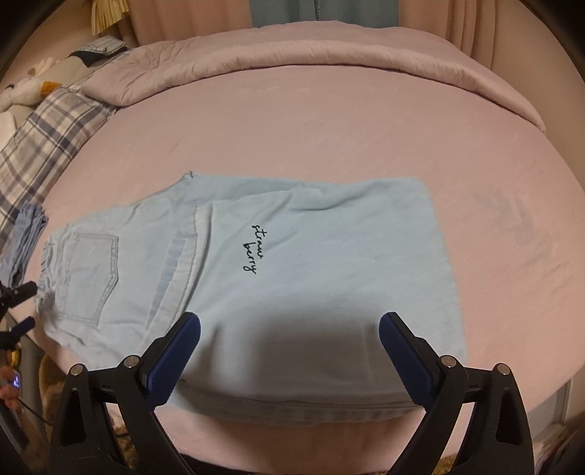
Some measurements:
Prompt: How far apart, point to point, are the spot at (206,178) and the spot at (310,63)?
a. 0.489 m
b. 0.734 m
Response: a. 0.489 m

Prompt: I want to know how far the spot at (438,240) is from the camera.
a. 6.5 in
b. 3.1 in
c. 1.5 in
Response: a. 6.5 in

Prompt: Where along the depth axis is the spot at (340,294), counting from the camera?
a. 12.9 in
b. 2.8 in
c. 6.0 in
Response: c. 6.0 in

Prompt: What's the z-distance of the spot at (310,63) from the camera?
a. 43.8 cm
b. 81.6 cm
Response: a. 43.8 cm

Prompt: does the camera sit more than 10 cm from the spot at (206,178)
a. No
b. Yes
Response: b. Yes

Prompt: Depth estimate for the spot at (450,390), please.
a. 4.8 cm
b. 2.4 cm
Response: a. 4.8 cm

